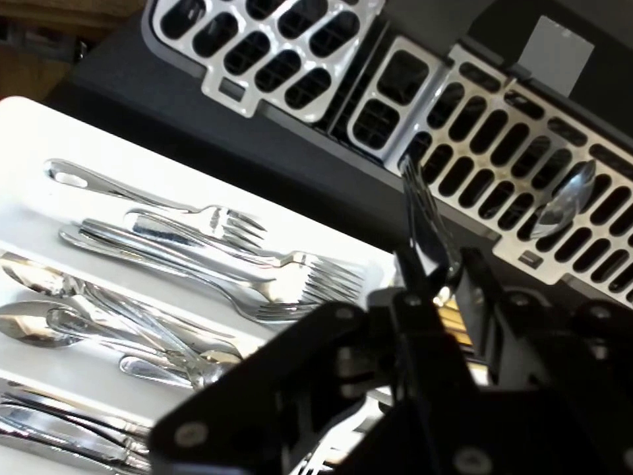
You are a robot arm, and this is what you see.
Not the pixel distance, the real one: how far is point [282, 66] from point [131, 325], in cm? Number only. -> 25.3
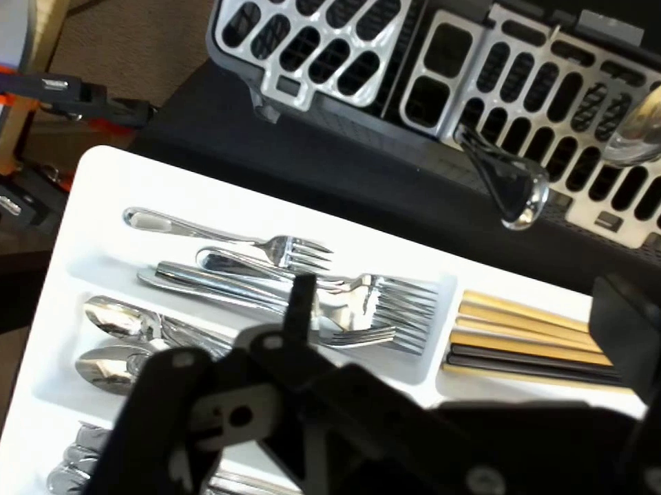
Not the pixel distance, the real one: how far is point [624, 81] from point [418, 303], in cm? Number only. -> 20.1
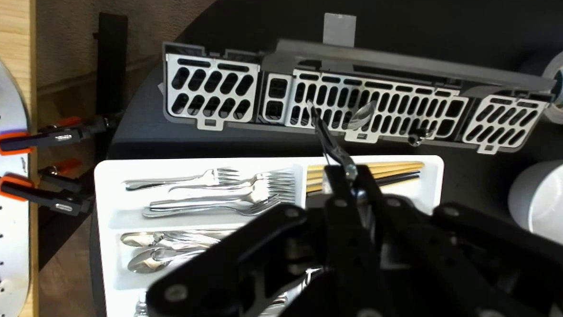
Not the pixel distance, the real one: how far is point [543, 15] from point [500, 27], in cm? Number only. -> 8.0
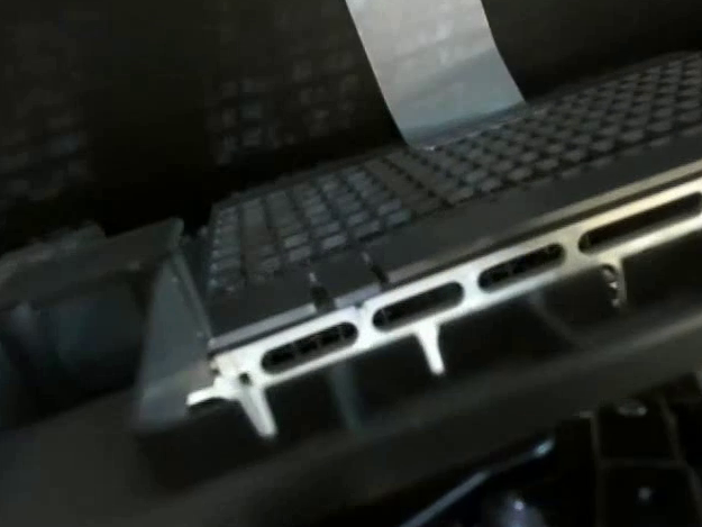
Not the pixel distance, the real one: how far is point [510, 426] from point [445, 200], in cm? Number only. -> 13.5
